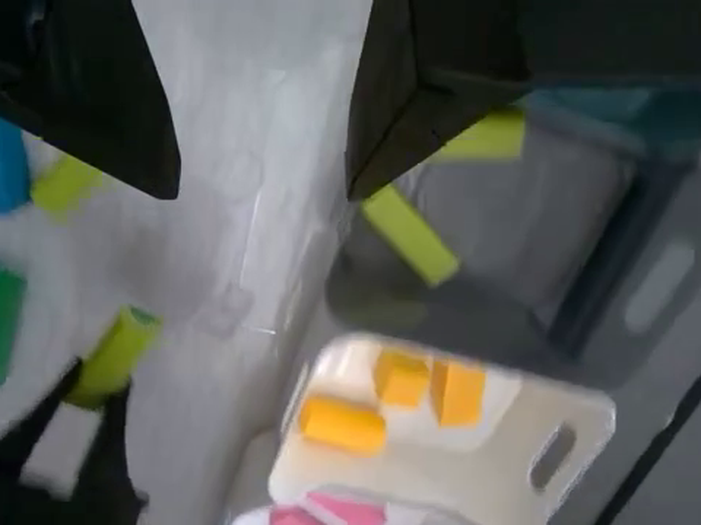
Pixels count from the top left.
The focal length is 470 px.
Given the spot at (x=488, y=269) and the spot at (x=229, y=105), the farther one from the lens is the spot at (x=488, y=269).
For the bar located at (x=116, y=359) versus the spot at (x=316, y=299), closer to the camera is the bar located at (x=116, y=359).
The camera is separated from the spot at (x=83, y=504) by 21cm.
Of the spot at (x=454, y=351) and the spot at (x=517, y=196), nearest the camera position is the spot at (x=454, y=351).
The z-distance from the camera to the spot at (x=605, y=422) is 30cm.
